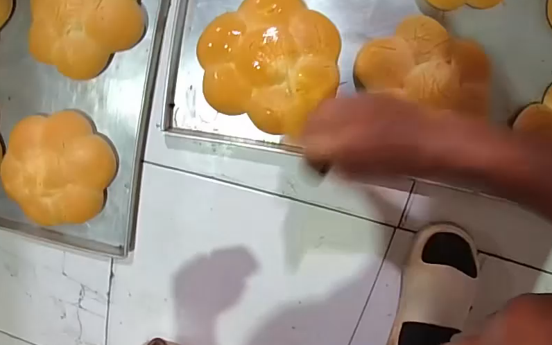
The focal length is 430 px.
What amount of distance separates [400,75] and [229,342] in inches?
18.77

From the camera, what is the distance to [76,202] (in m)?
0.556

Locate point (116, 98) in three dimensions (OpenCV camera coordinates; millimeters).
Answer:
(-220, -108, 562)

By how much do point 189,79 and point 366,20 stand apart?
0.247 m

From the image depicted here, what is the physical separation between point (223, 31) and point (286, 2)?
86 mm

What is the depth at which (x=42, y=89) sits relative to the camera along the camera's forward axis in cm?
56.4

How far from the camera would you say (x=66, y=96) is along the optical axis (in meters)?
0.568

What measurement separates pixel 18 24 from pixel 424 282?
715 mm

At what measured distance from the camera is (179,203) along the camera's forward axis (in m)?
0.600

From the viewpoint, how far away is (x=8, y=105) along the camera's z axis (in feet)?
1.873

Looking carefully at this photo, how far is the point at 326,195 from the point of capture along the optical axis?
1.918 ft

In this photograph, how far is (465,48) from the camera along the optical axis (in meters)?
0.494

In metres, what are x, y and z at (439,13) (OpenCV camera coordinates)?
(0.216, -0.220, 0.517)

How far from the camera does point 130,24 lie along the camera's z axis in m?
0.514

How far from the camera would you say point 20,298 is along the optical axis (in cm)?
64.1

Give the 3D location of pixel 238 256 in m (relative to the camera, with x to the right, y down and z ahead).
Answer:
(-0.055, 0.122, 0.619)
